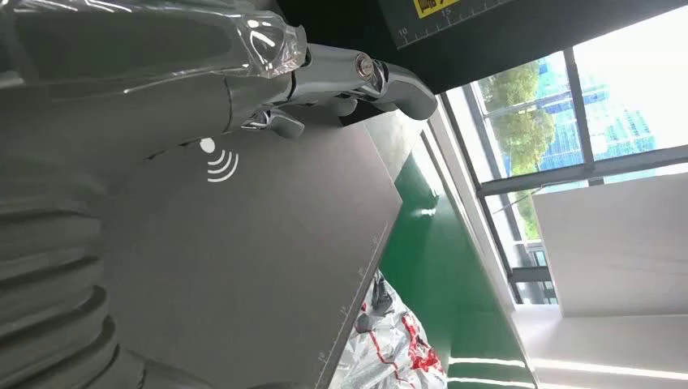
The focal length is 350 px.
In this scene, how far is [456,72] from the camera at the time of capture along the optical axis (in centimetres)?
26.7

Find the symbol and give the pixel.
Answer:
(218, 160)

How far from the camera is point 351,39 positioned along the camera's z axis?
28.5cm

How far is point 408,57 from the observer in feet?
0.902

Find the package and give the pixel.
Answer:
(384, 349)

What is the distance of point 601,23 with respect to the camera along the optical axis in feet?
0.704

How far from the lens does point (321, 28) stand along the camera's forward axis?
0.289 m
